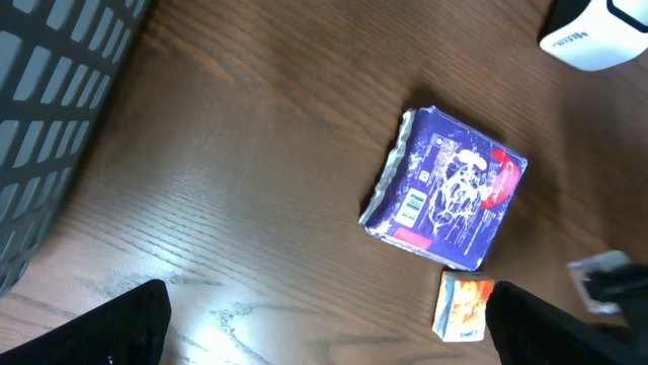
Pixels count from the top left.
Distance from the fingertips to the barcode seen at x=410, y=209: 21.5 centimetres.
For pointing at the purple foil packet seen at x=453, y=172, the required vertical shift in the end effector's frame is down.
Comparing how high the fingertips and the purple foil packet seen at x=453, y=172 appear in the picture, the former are lower.
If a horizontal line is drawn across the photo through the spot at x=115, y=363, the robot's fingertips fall above it.
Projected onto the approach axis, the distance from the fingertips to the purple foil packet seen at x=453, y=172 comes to 20.3 centimetres.
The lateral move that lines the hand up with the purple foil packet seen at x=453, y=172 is 11.6 centimetres right.
